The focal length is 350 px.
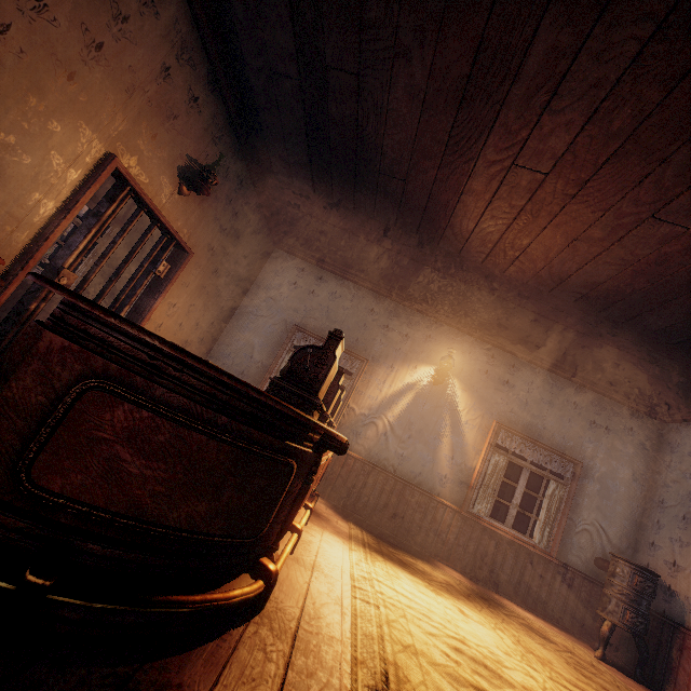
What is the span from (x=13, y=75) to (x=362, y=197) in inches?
136

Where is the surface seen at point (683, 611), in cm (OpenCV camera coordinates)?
(439, 345, 448)

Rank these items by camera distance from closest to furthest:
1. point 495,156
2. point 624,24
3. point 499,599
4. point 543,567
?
1. point 624,24
2. point 495,156
3. point 499,599
4. point 543,567

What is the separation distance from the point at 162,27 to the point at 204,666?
14.7 feet

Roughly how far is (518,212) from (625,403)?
4573 mm

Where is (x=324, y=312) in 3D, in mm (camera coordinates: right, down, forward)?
(-406, -635, 6664)

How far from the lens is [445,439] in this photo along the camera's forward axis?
6.01 metres

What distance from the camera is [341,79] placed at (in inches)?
131

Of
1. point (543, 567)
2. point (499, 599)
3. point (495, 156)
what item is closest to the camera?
point (495, 156)

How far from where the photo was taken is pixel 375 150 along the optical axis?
12.8 feet

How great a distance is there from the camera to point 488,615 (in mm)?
3750

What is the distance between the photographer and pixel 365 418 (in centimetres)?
612

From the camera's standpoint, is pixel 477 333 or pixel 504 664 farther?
pixel 477 333

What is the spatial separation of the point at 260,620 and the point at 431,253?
4.69 meters

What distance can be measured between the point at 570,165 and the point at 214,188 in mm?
4042

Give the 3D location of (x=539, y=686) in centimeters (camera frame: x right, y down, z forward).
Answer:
(144, 254, 257)

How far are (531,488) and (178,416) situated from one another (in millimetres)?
7939

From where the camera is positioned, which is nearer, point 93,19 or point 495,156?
point 93,19

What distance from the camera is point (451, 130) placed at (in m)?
3.27

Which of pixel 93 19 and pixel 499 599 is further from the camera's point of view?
pixel 499 599

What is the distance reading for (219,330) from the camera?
642cm

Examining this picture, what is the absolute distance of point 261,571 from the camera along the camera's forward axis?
1831mm

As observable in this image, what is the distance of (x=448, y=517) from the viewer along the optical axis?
564 centimetres
